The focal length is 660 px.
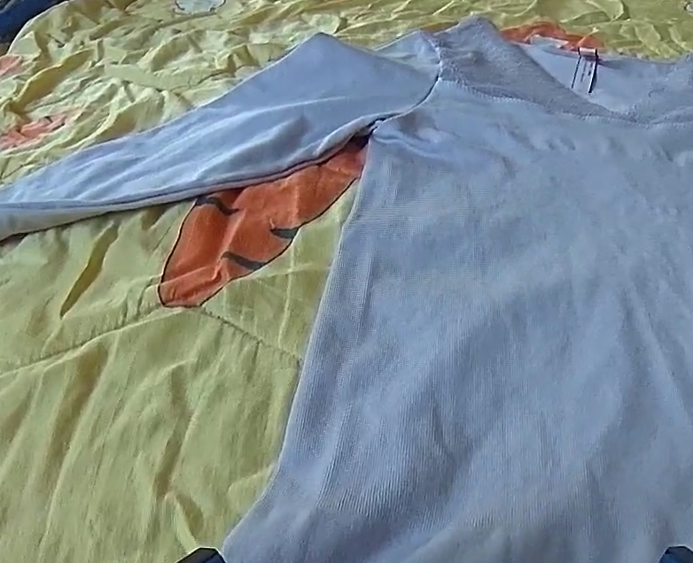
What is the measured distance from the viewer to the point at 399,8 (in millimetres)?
604

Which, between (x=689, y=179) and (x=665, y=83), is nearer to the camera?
(x=689, y=179)

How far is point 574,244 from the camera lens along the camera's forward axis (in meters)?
0.29

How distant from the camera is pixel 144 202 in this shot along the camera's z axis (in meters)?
0.35

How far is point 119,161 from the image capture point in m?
0.40

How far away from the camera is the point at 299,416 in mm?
233

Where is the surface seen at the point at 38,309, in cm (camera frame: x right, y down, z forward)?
(-15.1, 0.8, 30.0)

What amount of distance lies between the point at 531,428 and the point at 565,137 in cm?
21.5

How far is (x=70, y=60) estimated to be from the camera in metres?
0.59

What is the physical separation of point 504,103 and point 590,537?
29.2 cm

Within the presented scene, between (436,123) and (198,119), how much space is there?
0.16 m

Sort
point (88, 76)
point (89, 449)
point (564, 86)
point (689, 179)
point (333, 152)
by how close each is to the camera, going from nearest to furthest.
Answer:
point (89, 449)
point (689, 179)
point (333, 152)
point (564, 86)
point (88, 76)

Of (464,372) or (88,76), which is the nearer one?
(464,372)

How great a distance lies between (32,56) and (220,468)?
0.58 meters

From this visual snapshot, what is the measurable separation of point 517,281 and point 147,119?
302 mm

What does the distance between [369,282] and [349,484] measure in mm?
101

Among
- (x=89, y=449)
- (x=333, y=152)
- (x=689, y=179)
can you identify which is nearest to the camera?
(x=89, y=449)

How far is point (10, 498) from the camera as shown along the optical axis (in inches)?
8.59

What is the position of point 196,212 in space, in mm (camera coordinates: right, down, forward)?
(-79, -38, 344)

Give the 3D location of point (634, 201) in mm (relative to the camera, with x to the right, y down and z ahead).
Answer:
(145, -45, 317)

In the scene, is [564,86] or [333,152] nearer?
[333,152]

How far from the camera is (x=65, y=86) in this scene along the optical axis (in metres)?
0.55

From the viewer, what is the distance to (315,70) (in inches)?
17.05
